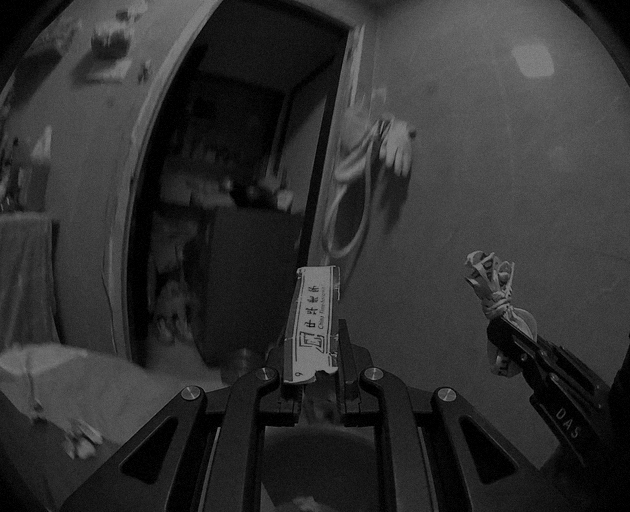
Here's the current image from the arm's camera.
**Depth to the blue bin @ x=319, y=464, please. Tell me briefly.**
Roughly 38.9 centimetres.

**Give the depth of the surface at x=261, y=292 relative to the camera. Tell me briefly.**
Around 120.1 centimetres.

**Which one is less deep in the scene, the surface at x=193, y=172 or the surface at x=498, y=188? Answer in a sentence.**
That would be the surface at x=498, y=188.

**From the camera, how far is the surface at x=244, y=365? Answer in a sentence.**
I'd say 104.8 centimetres.

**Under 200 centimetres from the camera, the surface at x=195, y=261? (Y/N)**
Y

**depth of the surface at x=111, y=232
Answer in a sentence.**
It's 51.6 centimetres away.

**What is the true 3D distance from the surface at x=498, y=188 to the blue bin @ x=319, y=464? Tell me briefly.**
Best guess: 77.5 centimetres.

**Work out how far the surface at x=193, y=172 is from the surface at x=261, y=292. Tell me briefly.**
Roughly 122.2 centimetres in a straight line.

